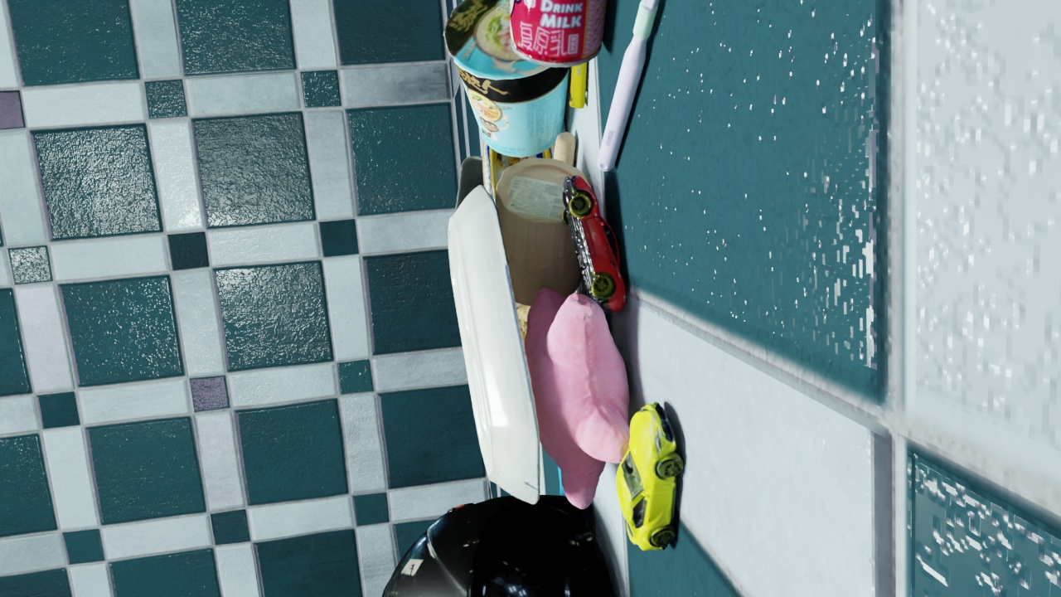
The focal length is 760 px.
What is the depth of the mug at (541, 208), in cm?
66.9
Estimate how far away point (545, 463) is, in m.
0.764
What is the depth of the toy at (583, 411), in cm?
59.4
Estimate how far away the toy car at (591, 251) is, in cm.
56.3
